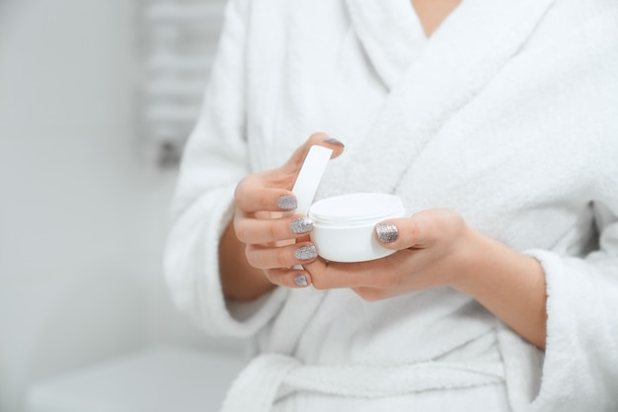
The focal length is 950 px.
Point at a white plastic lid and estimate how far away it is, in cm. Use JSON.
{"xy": [310, 177], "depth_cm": 73.4}
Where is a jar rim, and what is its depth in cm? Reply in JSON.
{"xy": [355, 208], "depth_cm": 74.7}
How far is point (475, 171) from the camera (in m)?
0.826
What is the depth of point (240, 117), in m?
0.956
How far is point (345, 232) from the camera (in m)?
0.703
